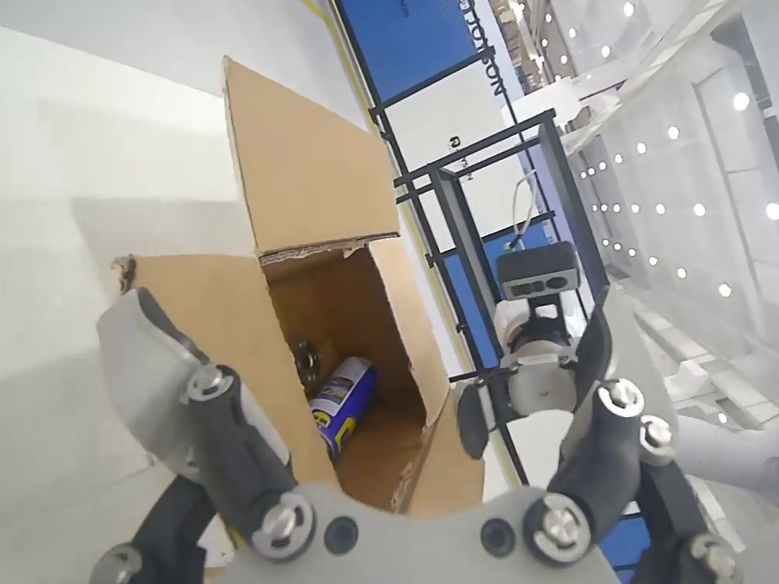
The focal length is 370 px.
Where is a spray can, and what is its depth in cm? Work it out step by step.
Pixel: (346, 395)
Edges: (320, 393), (360, 417)
Size in pixels = sqrt((360 - 320)**2 + (417 - 393)**2) = 47 px
Actual size ~ 6.2 cm
Distance from the camera = focal length * actual size / size in pixels = 370 * 6.2 / 47 = 48.8 cm
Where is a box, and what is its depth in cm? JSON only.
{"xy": [329, 273], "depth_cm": 56.7}
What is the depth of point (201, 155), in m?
0.432
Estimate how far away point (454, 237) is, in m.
1.071
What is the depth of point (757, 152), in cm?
392.4
